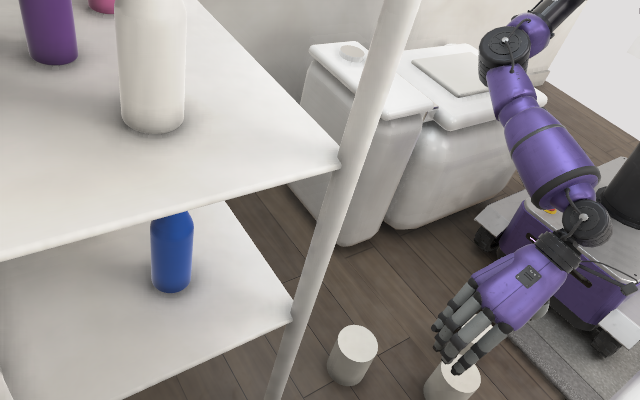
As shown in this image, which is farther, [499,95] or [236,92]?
[499,95]

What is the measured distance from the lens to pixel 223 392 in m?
1.120

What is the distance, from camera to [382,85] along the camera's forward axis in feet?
1.731

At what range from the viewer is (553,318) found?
1481mm

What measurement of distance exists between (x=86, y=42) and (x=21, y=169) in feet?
0.924

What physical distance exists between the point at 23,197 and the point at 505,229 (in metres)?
1.409

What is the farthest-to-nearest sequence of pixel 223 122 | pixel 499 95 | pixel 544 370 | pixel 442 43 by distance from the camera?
pixel 442 43, pixel 544 370, pixel 499 95, pixel 223 122

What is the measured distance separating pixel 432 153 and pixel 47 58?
1.021 meters

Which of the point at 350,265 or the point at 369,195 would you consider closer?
the point at 369,195

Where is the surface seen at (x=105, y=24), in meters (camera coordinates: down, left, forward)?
(-0.268, 0.328, 0.734)

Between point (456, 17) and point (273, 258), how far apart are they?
1316mm

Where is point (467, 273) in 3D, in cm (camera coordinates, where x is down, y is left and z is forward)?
(24.1, -48.4, 157.6)

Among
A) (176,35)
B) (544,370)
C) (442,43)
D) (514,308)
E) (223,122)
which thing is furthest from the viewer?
(442,43)

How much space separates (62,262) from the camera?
81.9cm

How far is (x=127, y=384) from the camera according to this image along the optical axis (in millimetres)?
695

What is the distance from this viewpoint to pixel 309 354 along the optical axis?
123.9 cm

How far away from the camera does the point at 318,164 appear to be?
0.593 m

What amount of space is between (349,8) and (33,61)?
48.70 inches

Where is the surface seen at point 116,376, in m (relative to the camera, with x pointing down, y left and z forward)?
(0.257, 0.297, 0.700)

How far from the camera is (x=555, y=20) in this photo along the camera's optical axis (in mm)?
1171

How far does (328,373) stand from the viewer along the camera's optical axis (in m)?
1.211

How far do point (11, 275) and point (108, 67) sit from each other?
1.291ft

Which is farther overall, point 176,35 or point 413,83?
point 413,83
